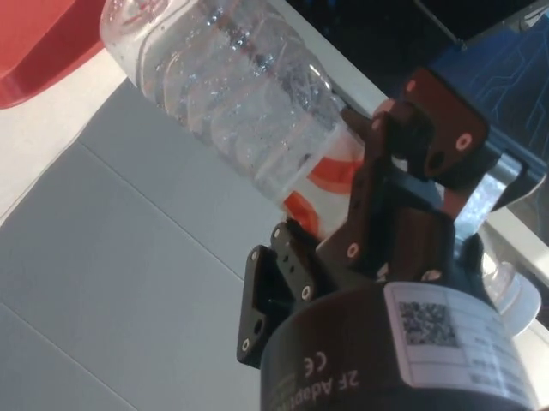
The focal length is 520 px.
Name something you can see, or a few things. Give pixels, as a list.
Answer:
- ribbed bottle (232,94)

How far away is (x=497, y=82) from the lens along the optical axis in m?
2.444

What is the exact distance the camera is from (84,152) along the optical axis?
4.043 ft

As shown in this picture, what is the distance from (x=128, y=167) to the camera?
1.245 meters

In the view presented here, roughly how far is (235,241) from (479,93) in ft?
5.510

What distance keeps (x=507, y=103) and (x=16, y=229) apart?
7.088ft

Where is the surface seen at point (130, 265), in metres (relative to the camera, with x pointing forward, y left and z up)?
(1.278, 0.355, -0.123)

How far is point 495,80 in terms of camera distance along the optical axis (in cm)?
244.1

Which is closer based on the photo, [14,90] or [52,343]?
[14,90]

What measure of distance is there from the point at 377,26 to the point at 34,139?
212.0 cm

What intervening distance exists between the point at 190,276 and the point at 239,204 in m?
0.219

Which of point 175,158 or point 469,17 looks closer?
point 175,158

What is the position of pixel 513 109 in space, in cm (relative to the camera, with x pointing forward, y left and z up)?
(246.9, -111.2, 49.7)

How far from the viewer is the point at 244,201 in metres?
1.278

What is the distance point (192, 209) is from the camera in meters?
1.271

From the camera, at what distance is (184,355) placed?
132.1cm

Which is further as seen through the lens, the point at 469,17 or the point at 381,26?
the point at 381,26

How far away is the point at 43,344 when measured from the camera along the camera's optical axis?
1284 mm
